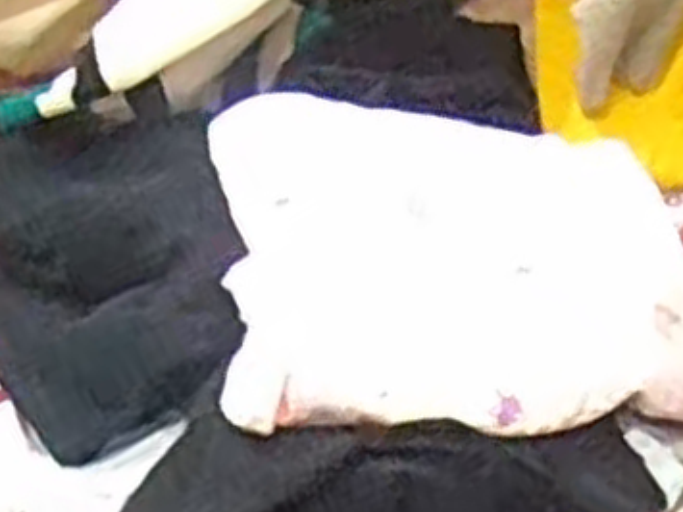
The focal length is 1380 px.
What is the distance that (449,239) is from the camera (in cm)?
67.0

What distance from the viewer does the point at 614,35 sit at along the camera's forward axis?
0.803 metres

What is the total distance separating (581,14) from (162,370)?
0.314 metres

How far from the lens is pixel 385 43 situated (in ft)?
2.614

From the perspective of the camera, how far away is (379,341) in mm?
648

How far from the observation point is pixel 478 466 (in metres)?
0.636

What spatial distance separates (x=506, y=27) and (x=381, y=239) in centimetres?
24.6

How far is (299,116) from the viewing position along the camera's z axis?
73.5 centimetres

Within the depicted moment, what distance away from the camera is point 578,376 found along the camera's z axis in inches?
26.33

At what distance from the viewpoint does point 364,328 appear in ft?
2.127

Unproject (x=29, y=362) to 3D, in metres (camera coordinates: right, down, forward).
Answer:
(-0.157, 0.055, 0.750)

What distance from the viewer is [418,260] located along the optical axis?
26.12 inches

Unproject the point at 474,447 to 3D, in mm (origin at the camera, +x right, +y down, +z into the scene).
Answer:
(62, 88, 637)

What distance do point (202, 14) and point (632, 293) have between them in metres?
0.281

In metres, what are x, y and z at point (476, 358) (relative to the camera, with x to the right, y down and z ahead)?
(0.064, 0.049, 0.658)

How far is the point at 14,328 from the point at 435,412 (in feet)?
0.798
